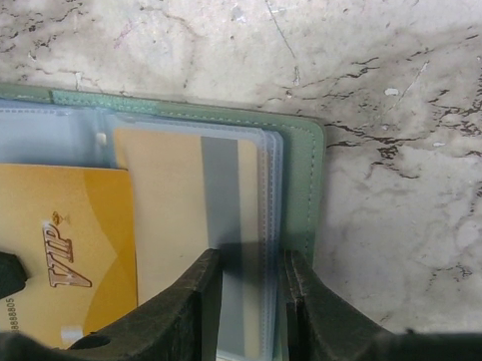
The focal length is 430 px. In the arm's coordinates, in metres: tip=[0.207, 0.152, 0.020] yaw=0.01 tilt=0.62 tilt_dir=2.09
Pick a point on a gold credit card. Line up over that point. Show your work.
Gold credit card: pixel (52, 209)
Spot straight below the gripper: (252, 257)
Offset right in the image: about -0.070 m
Offset up in the image: about 0.014 m
Image right, in the arm's axes = (cos(yaw), sin(yaw)) = (cos(0.01), sin(0.01)) = (1.000, 0.010)
Image up, in the arm's axes = (-sin(yaw), cos(yaw)) = (-0.010, 1.000)
Move = offset right * image right + offset up * image up = -0.070 * (1.000, 0.010) + 0.014 * (-0.010, 1.000) = (-0.070, 0.013) m
Goal = tip + move = (0.207, 0.152) + (-0.070, 0.013) = (0.137, 0.165) m
Distance to move = sqrt((-0.070)^2 + 0.013^2) = 0.071 m
Lined up to begin with (within 0.02 m)? 0.071 >= 0.02, so no
